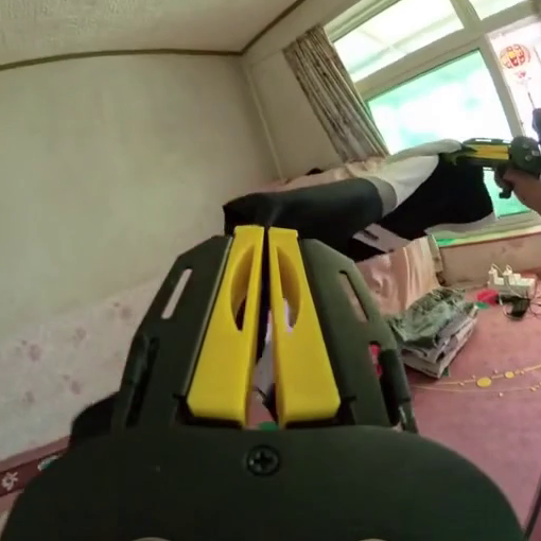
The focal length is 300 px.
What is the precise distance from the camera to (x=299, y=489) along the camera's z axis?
0.154ft

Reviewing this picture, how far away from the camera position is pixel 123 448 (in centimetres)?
5.1

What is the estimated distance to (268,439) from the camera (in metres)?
0.055

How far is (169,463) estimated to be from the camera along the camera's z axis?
0.050 meters

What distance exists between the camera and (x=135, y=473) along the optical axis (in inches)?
1.86

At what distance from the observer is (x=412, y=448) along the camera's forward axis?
51 mm
